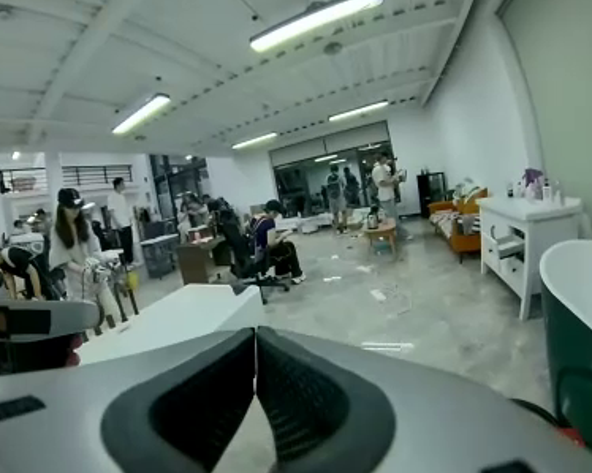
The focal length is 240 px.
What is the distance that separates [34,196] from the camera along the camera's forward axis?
304.8cm

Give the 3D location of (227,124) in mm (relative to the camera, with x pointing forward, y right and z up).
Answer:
(4403, -1369, 2296)

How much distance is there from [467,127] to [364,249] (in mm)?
2501

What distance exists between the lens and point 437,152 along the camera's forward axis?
15.225ft

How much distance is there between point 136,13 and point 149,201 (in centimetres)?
388.9

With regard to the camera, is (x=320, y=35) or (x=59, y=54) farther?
(x=320, y=35)

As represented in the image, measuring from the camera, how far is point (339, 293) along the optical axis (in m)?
2.650

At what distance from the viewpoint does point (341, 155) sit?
487.8cm

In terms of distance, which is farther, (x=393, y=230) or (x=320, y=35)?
(x=393, y=230)

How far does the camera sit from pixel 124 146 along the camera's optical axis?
3.392 meters

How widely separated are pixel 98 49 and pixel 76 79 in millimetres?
635

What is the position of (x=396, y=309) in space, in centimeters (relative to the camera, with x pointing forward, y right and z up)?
(211.0, 91.0, -65.9)

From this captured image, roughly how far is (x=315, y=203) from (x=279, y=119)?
1.923 meters

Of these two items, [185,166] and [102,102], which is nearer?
[102,102]

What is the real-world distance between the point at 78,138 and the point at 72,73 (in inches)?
87.11

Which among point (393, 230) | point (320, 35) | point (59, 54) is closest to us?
point (59, 54)

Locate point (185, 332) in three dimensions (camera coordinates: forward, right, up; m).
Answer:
(1.174, -0.577, -0.536)

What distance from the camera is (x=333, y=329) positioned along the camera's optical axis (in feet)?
6.498

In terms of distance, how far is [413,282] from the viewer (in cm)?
254.6

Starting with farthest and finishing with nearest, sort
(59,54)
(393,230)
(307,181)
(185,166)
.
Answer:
1. (307,181)
2. (185,166)
3. (393,230)
4. (59,54)

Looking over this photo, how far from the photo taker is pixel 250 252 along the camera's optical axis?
8.809 ft

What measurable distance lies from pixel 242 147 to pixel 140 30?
3.259 metres

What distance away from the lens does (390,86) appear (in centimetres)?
381.4
